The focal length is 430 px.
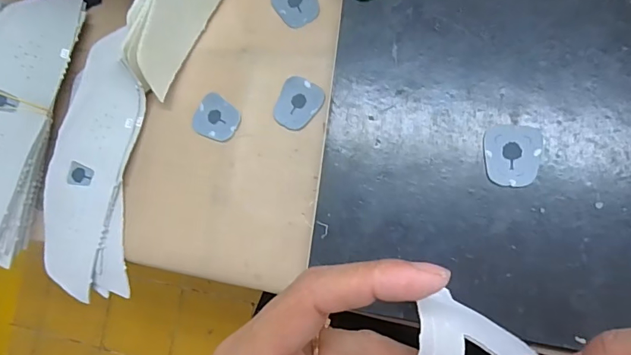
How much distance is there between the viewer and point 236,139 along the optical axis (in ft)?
1.089

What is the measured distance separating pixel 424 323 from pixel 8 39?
37.3 cm

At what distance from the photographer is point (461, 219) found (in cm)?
27.4

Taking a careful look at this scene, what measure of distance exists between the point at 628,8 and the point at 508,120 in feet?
0.330

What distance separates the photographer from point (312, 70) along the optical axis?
1.076 ft

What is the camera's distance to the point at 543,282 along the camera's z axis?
0.259m

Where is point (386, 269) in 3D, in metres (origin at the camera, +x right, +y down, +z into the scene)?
(0.022, 0.029, 0.135)

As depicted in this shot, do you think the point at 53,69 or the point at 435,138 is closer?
the point at 435,138

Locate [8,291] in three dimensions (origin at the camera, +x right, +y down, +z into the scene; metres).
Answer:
(-0.824, 0.307, 1.150)

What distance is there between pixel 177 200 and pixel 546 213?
259 mm

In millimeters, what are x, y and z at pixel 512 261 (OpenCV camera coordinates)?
(122, 52, 264)

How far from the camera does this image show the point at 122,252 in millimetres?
340

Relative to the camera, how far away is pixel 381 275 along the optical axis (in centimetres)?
13.3

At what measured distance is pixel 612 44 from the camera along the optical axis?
0.268 meters

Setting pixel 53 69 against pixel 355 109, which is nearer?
pixel 355 109

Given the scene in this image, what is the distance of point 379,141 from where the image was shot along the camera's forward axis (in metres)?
0.289

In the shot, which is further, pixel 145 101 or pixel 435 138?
pixel 145 101

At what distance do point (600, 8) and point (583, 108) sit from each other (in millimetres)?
67

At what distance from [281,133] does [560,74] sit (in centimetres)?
19.2

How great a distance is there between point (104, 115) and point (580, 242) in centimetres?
35.1

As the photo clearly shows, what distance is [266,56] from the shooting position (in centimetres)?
33.5
